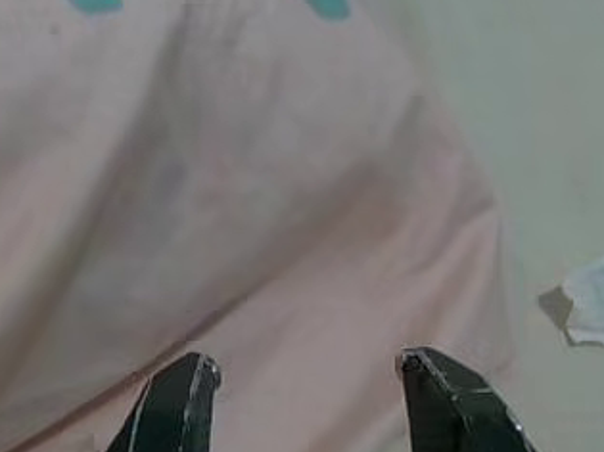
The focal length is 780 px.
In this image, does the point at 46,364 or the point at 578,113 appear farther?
the point at 578,113

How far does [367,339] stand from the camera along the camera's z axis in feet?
0.916

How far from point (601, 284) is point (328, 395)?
125 mm

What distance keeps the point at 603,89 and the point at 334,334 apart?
23.6 centimetres

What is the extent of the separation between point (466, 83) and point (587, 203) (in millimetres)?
93

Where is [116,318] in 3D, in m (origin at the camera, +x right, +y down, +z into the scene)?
(-0.056, 0.028, 0.231)

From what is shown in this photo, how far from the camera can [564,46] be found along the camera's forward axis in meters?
0.449

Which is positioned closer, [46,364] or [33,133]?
[33,133]

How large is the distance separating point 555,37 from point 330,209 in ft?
0.813

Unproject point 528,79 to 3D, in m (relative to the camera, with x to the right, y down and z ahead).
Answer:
(0.120, -0.077, 0.424)

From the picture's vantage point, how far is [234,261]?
0.257 meters

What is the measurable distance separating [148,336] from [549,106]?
260mm

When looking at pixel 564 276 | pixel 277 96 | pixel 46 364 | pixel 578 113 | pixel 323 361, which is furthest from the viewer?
pixel 578 113

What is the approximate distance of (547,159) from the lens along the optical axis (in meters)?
0.382

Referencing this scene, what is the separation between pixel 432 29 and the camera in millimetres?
445

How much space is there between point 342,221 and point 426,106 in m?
0.051

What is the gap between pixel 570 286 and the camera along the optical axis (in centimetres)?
31.6

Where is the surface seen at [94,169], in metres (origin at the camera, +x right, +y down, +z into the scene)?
(-0.054, -0.014, 0.200)

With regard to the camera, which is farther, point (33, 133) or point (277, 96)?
point (277, 96)

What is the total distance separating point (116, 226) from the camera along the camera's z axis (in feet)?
0.707

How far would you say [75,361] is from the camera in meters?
0.227

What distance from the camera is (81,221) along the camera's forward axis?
20.0 cm

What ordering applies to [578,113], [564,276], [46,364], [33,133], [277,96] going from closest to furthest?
[33,133], [46,364], [277,96], [564,276], [578,113]
